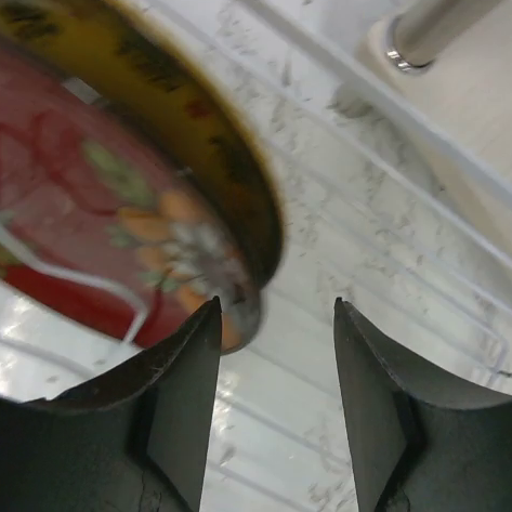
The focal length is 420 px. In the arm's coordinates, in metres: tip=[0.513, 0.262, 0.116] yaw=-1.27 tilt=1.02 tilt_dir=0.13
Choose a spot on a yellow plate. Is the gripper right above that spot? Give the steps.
Yellow plate: at (97, 40)
Spot straight below the gripper: (234, 311)
Error right in the picture ≈ -0.056 m
Error up in the picture ≈ 0.068 m
Picture right, in the arm's axes = (cos(yaw), sin(yaw)) = (cos(-1.27), sin(-1.27)) = (0.296, -0.955)
Picture up, in the arm's axes = (-sin(yaw), cos(yaw)) = (0.955, 0.296)
Move = error right * picture right + error up * picture up = -0.056 * (0.296, -0.955) + 0.068 * (0.955, 0.296) = (0.048, 0.074) m
New position = tip + move = (0.513, 0.262) + (0.048, 0.074) = (0.561, 0.336) m
Distance to move = sqrt(0.048^2 + 0.074^2) = 0.088 m
Lined up (within 0.02 m)? 0.088 >= 0.02, so no
